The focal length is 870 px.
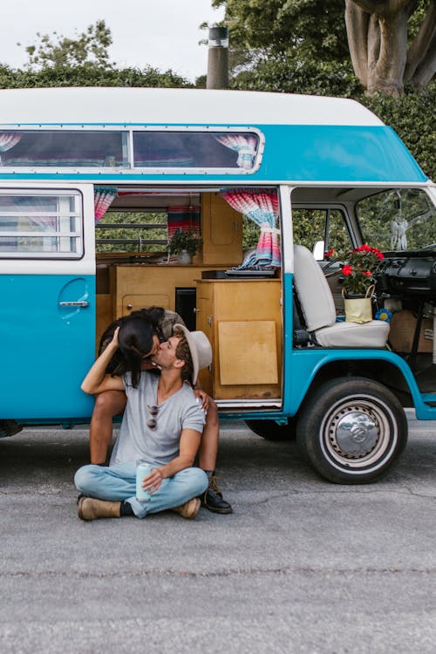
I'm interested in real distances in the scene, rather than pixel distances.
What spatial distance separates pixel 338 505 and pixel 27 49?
73.1 feet

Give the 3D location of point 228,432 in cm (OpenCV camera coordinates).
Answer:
(10, 104, 848)

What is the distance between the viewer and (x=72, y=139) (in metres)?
6.00

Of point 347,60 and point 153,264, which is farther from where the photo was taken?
point 347,60

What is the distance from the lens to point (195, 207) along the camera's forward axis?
298 inches

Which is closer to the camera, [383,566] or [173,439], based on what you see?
[383,566]

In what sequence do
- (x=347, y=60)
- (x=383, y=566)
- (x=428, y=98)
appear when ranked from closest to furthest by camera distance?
(x=383, y=566) → (x=428, y=98) → (x=347, y=60)

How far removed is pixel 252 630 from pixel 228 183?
3372 millimetres

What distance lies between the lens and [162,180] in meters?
6.05

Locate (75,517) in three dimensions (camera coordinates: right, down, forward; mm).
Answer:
(-888, 1186, 5391)

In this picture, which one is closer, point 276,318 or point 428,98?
point 276,318

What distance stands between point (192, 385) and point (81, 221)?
139 cm

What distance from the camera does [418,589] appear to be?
419 cm

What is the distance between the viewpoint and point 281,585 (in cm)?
421

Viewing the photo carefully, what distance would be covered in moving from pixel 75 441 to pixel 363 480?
114 inches

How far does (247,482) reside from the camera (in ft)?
20.9

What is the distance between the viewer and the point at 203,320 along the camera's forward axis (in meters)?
6.71

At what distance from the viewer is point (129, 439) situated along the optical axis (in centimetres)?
563

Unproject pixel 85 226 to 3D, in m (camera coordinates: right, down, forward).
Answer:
(-0.92, -0.70, 5.98)

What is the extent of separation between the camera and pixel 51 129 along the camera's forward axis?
19.6ft

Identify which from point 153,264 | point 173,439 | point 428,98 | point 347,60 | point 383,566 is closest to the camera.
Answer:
point 383,566

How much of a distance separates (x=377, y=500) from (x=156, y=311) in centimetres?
197

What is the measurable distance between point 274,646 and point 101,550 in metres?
1.49
